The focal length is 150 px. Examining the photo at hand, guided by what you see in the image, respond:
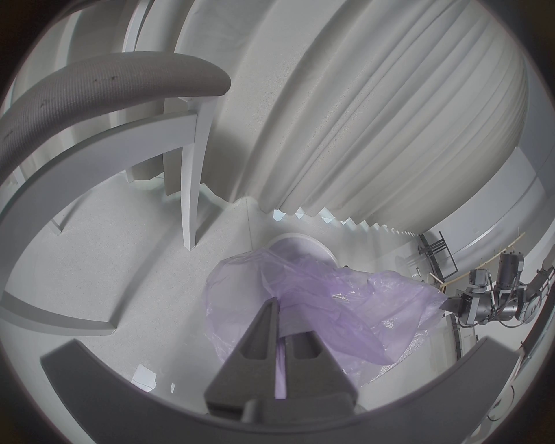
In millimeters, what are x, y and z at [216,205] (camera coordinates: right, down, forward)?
(-240, -67, 567)

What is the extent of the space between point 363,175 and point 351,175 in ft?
0.391

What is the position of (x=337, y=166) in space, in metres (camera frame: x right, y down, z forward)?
(0.249, -0.229, 0.565)

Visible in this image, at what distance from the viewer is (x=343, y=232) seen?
2.896 feet

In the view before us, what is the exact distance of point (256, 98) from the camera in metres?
0.305

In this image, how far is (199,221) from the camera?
49.7 centimetres

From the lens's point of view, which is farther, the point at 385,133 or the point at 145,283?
the point at 385,133

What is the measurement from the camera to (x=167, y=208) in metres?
0.458

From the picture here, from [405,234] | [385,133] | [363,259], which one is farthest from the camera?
[405,234]

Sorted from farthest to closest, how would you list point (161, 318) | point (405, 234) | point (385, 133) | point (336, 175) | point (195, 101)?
point (405, 234), point (336, 175), point (385, 133), point (161, 318), point (195, 101)

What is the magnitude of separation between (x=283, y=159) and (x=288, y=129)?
0.098 m

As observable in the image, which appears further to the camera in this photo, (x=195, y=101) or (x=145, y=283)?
(x=145, y=283)

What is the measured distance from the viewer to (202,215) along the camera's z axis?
0.517 m

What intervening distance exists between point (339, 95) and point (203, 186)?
1.915ft

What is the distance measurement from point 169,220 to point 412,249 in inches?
94.36

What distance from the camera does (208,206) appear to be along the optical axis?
1.803ft

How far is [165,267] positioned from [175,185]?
27.7 centimetres

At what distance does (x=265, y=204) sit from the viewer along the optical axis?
23.95 inches

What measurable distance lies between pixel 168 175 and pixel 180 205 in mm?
127

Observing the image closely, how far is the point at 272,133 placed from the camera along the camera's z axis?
41.1 centimetres

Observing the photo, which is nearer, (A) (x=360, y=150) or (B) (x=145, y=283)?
(B) (x=145, y=283)

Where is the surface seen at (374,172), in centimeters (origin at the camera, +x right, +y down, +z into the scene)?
(45.6, -23.8, 60.5)

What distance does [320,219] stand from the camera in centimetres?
84.2
